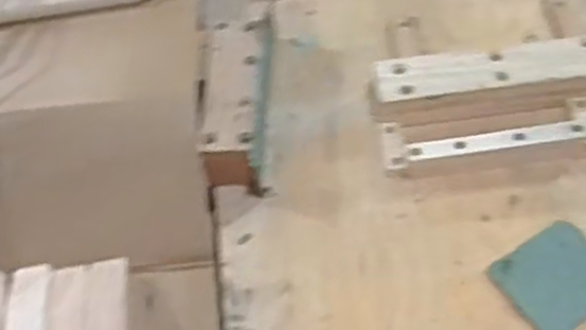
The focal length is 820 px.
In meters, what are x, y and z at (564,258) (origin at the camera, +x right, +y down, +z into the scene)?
(0.250, 0.086, 0.738)

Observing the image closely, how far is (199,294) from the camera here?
2.526 ft

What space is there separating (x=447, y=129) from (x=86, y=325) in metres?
0.38

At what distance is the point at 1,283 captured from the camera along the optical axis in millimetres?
759

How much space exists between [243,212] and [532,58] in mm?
328

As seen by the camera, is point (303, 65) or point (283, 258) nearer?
point (283, 258)

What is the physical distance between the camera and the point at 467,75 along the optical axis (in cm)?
82.3

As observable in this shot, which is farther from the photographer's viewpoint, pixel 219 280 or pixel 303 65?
pixel 303 65

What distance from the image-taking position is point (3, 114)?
30.75 inches

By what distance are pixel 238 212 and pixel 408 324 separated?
7.74 inches

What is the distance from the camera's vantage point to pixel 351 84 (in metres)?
0.88

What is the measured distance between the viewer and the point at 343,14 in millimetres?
932

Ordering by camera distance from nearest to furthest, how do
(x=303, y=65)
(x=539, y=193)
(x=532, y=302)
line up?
(x=532, y=302) → (x=539, y=193) → (x=303, y=65)

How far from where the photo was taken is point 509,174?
2.618 feet

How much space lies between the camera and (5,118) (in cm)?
78.2

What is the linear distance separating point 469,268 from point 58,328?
1.203ft

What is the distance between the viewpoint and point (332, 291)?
740 mm

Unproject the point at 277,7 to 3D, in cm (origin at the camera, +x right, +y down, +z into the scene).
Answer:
(-1.7, -17.6, 94.2)

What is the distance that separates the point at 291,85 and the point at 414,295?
0.901 feet

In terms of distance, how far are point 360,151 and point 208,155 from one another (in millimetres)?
152

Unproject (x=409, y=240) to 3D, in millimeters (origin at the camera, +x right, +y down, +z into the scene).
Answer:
(109, 71, 764)

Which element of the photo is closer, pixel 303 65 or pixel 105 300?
pixel 105 300

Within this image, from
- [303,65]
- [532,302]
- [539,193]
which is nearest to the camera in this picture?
[532,302]
